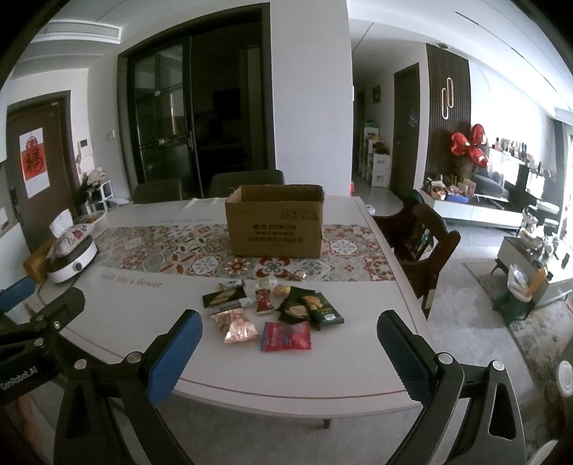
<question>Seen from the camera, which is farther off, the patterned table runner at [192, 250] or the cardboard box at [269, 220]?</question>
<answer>patterned table runner</answer>
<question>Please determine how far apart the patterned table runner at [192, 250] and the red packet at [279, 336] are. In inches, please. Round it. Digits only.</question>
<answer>16</answer>
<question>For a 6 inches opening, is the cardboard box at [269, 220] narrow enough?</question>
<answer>no</answer>
